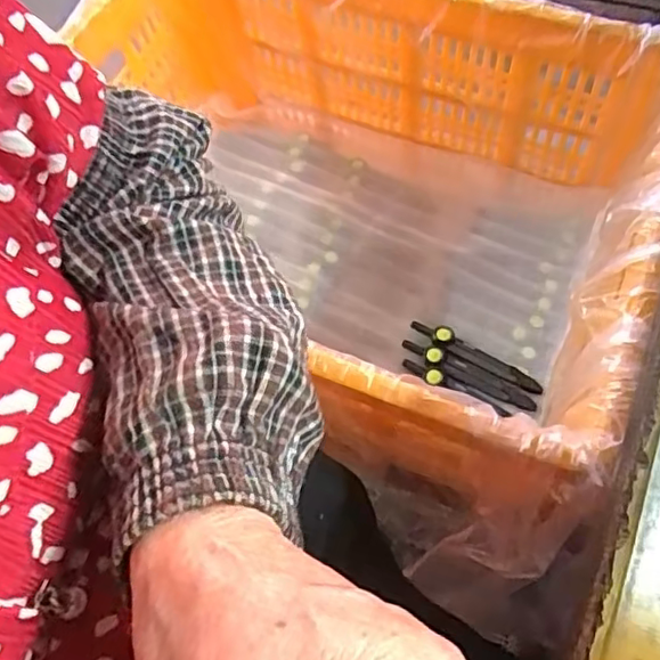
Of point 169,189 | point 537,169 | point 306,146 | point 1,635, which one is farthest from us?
point 306,146

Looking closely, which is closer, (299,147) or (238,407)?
(238,407)

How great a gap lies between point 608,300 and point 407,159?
0.35 metres

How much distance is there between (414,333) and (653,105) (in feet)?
0.93

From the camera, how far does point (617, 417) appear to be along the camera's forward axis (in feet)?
1.14

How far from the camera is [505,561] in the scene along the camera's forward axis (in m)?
0.38

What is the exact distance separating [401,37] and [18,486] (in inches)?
20.04

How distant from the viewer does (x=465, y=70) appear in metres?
0.57

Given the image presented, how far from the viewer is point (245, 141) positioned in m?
0.74

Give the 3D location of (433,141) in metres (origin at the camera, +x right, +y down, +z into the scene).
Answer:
(0.111, -0.201, 0.673)

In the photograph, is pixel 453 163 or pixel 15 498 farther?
pixel 453 163

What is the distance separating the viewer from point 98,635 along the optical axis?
0.24 metres

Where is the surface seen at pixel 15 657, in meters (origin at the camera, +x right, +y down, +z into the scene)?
(-0.090, 0.094, 0.202)

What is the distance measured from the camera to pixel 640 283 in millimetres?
379

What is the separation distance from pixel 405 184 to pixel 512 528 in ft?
1.40

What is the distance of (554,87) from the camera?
1.763 ft

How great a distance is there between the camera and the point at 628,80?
0.49 metres

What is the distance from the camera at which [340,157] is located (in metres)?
0.72

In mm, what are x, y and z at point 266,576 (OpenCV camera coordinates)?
(-15, 60, 165)

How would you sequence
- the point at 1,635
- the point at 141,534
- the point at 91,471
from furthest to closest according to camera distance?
the point at 91,471 > the point at 1,635 > the point at 141,534

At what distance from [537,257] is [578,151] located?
0.360 feet

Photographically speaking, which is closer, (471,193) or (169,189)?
(169,189)

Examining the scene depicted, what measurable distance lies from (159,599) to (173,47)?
22.88 inches
